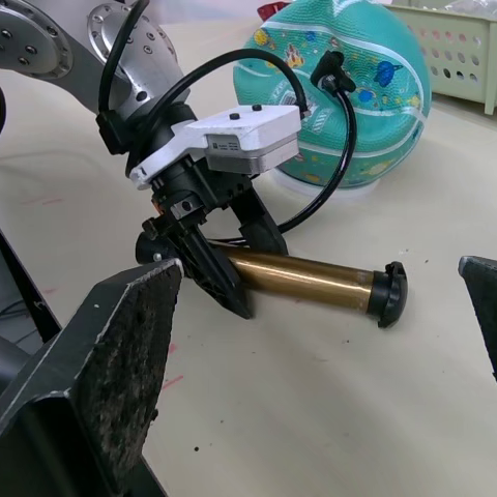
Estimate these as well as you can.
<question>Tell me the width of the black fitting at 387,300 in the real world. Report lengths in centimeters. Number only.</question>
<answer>2.2</answer>
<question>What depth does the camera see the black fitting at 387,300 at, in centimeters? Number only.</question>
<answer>25.6</answer>
